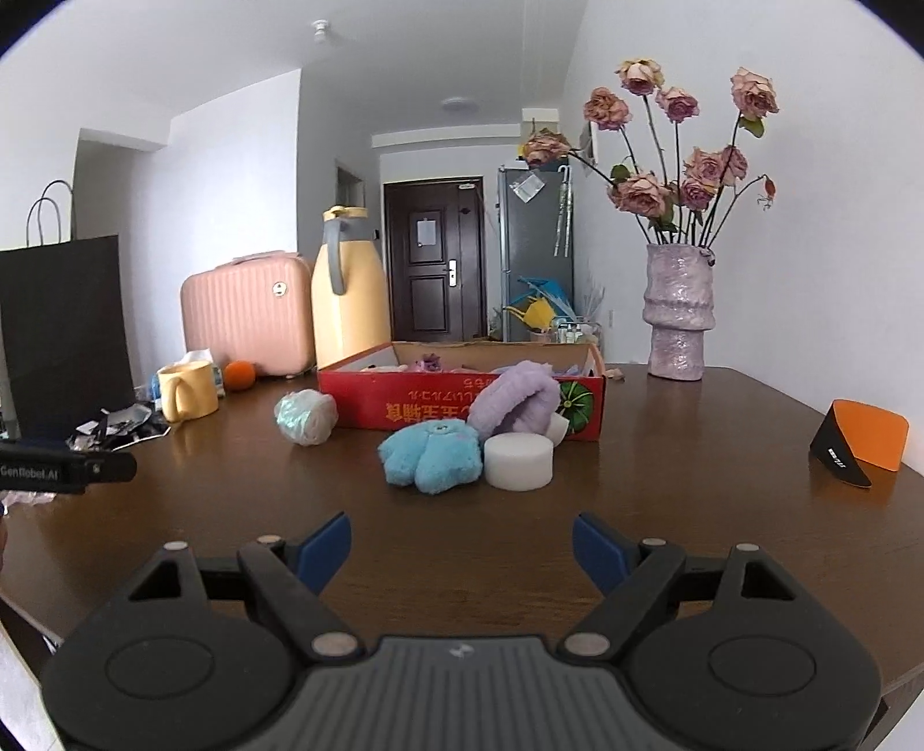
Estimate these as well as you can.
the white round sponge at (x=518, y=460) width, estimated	2.2in
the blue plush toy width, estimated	3.1in
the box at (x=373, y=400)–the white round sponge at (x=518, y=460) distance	8.1in
